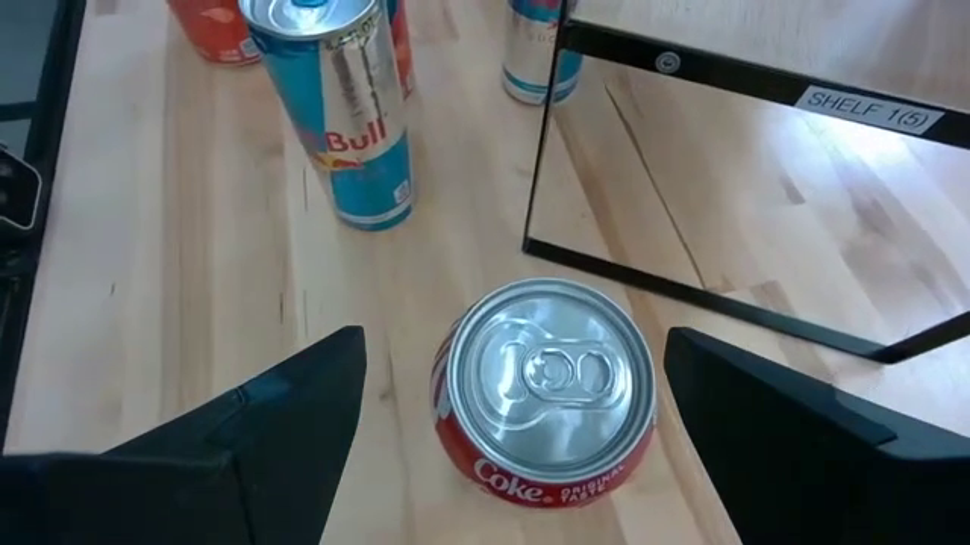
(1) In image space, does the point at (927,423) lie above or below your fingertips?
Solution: below
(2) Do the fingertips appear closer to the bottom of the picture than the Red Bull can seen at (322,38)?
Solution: yes
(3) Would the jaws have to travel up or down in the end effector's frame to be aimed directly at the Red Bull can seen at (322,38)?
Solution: up
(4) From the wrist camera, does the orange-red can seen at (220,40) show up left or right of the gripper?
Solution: left
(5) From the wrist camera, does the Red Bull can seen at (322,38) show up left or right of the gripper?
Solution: left
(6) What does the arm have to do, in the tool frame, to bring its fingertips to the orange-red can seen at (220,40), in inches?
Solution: left by 7.3 in, up by 3.3 in, forward by 10.3 in
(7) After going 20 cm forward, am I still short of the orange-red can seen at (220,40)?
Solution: yes
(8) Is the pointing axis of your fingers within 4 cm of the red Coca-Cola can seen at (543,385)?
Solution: yes
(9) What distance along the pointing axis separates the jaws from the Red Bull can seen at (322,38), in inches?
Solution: 3.8 in
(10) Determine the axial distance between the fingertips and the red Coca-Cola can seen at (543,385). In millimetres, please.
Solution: 11 mm
